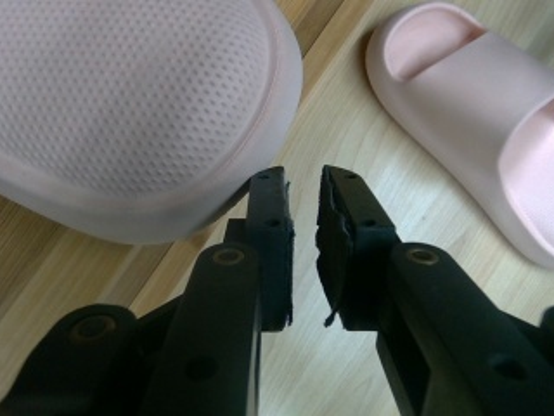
In the comparison between the spot at (380, 224) and the spot at (407, 222), the closer to the camera is the spot at (380, 224).
In the comparison between the spot at (103, 63) and the spot at (212, 319), the closer to the camera is the spot at (212, 319).
In the comparison between the spot at (250, 312) and the spot at (83, 238), the closer to the camera is the spot at (250, 312).
The z-distance from the camera to the spot at (111, 302) is 11.4 inches.
As the crow flies, the spot at (83, 238) to the spot at (407, 222) is 10.3 inches.
